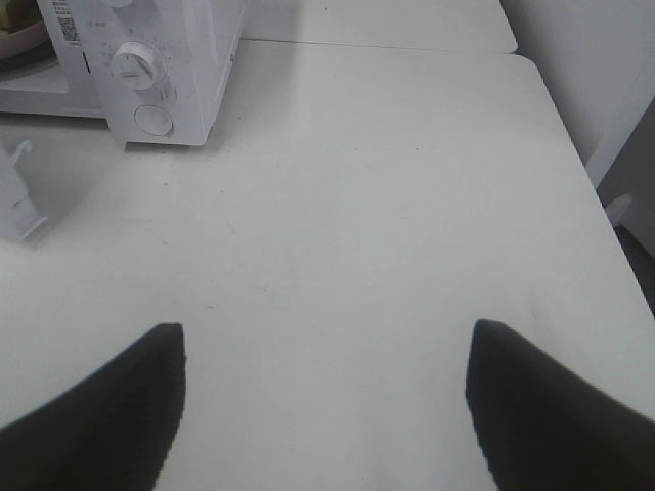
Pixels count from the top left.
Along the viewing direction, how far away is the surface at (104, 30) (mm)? Around 428 millimetres.
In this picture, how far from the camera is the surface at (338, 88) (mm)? The depth is 630 millimetres.
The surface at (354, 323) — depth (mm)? 402 millimetres, roughly.
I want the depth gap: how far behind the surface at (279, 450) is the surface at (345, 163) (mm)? Around 201 millimetres deeper.
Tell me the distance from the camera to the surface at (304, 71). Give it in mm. It's roughly 653 millimetres from the lens.
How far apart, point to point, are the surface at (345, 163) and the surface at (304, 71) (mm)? Close to 183 millimetres.
